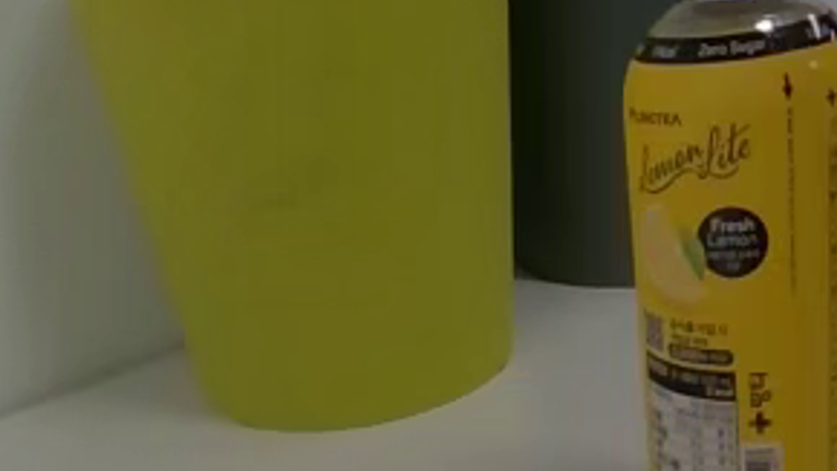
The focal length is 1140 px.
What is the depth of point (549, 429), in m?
0.477
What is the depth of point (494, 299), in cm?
52.5
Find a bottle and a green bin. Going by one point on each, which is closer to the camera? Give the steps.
Bottle: at (746, 270), depth ≈ 30.1 cm
Green bin: at (313, 143), depth ≈ 44.8 cm
Compare the depths: 30.1 < 44.8
Answer: bottle
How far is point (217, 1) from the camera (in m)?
0.421
